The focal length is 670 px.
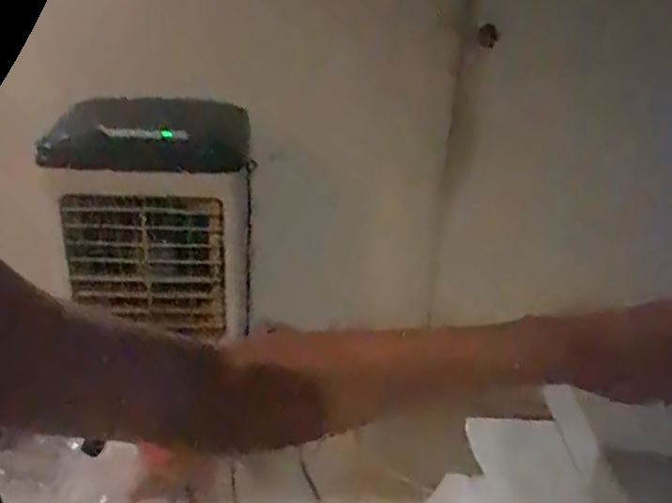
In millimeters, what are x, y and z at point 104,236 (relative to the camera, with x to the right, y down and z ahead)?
(-446, -28, 1288)

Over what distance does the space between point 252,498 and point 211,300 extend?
546mm

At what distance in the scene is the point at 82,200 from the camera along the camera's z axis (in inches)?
49.78

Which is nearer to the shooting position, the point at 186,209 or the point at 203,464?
the point at 186,209

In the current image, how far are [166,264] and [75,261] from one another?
0.564 feet

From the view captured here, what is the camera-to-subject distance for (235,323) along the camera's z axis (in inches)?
53.12

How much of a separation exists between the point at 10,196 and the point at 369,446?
3.328ft

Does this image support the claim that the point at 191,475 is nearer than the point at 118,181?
No

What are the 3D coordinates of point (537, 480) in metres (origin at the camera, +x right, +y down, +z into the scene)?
(0.165, 0.188, 0.548)

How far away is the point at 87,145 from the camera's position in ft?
4.091

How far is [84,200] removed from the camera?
4.148 ft

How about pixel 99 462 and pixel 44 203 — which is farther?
pixel 99 462

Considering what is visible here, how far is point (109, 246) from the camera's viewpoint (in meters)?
1.298

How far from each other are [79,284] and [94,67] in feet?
1.358

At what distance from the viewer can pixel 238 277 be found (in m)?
1.331

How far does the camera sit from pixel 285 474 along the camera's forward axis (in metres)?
1.622

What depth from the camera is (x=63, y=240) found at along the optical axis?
128.1cm

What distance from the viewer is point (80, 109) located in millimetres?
1234

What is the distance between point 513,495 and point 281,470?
3.772 feet

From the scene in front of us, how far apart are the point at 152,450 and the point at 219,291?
0.527 m

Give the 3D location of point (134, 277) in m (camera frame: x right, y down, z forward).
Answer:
(-0.397, 0.051, 1.317)
